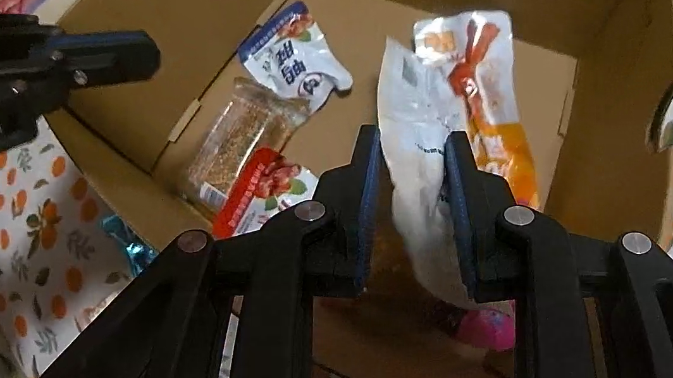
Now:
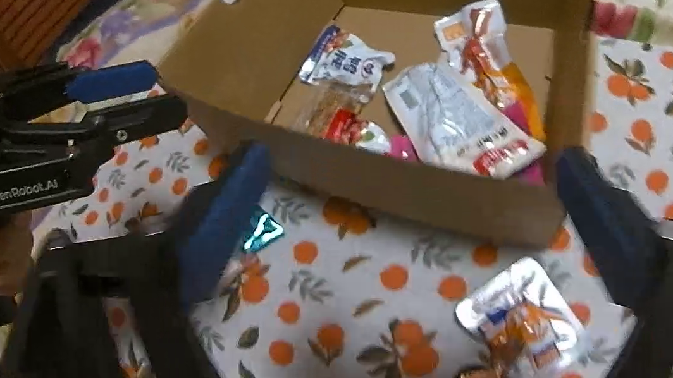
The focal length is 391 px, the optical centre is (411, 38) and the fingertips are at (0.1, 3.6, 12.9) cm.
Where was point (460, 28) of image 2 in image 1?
[449, 40]
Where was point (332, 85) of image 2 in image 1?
[256, 95]
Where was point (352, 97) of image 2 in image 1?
[282, 115]
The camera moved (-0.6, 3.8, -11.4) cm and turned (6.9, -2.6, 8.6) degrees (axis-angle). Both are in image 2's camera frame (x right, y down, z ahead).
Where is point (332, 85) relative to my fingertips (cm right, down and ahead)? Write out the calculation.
Match in image 1: (256, 95)
Lens distortion: small
Without the rotation = (256, 95) rotated by (-6.9, 2.6, -8.6) degrees = (286, 164)
Shift in y = 164 - 85 = 79 px
Pixels from centre = 164 - 38 = 126 px
Depth = (focal length × move down - pixels from centre × move ahead) / shift = (391 × 3.8 - 126 × (-11.4)) / 79 = (1485.8 - (-1436.4)) / 79 = 2922.2 / 79 = 37.0 cm
Right of the camera = (x - centre x) × depth / focal length = (332 - 411) × 37.0 / 391 = -7.5 cm
Down from the camera = (y - centre y) × depth / focal length = (85 - 38) × 37.0 / 391 = 4.4 cm
From the fingertips = (right, down, depth) - fingertips = (-7.5, 4.4, 37.0) - (0.1, 3.6, 12.9) = (-7.6, 0.8, 24.1) cm
Between the fingers? no
